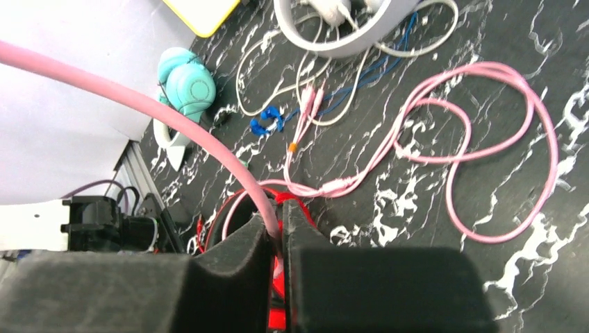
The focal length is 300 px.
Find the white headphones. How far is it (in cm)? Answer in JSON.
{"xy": [389, 20], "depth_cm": 31.8}
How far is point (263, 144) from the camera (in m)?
0.436
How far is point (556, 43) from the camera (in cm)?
24.3
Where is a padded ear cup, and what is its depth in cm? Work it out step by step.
Pixel: (191, 88)
Endpoints: (170, 73), (211, 103)
Apparent size = sqrt((211 - 170)^2 + (103 - 73)^2) = 51 px
True size ≈ 8.2 cm
Depth = focal length * true size / apparent size = 300 * 8.2 / 51 = 48.2 cm
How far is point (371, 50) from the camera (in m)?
0.357
